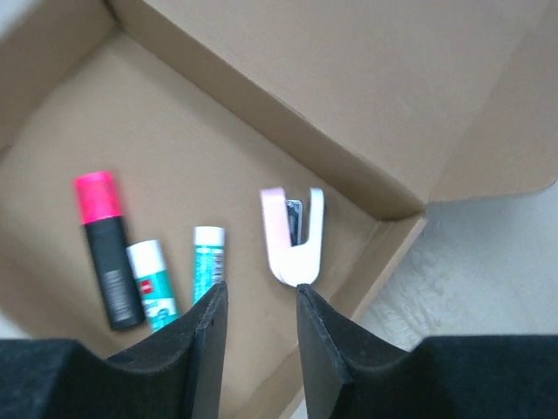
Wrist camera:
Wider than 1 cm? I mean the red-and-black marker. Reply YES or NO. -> YES
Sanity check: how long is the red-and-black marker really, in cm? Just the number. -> 10.5
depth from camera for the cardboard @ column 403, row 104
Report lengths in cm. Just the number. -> 23.5
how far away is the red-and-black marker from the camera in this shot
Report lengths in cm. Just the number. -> 25.1
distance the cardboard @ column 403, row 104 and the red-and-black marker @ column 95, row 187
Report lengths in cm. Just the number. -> 20.6
